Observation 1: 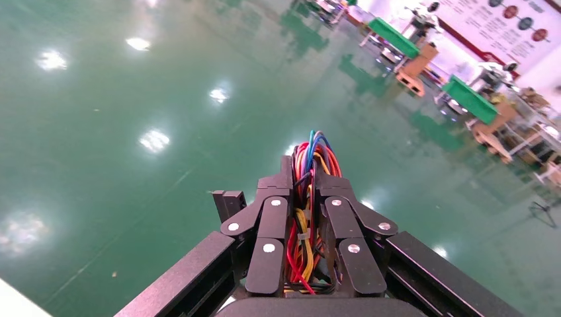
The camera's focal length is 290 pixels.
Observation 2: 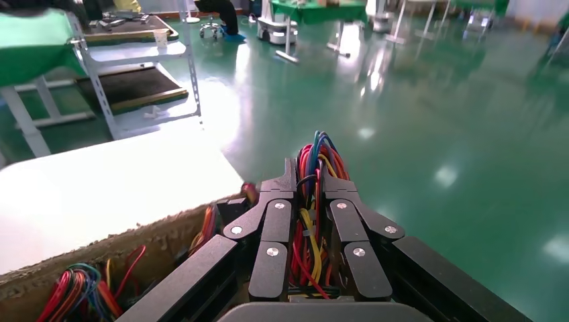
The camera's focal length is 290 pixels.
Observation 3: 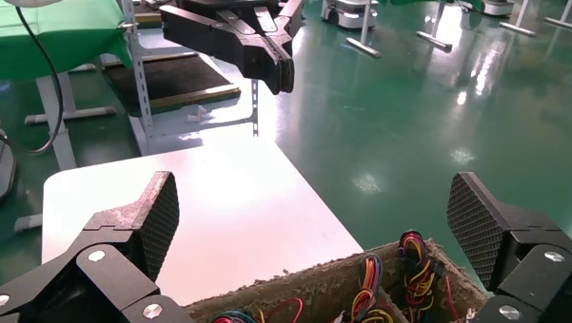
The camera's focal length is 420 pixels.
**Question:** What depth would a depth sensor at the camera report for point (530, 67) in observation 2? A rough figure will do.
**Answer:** Estimated at 3.8 meters.

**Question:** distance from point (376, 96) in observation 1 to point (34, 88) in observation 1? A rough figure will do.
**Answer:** approx 3.6 meters

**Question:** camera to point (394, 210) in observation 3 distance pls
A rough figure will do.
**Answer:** Looks like 2.0 meters.

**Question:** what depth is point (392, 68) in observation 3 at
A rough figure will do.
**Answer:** I'd say 3.5 meters.

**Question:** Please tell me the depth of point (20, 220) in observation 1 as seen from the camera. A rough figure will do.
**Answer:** The camera is 1.0 meters from point (20, 220) in observation 1.

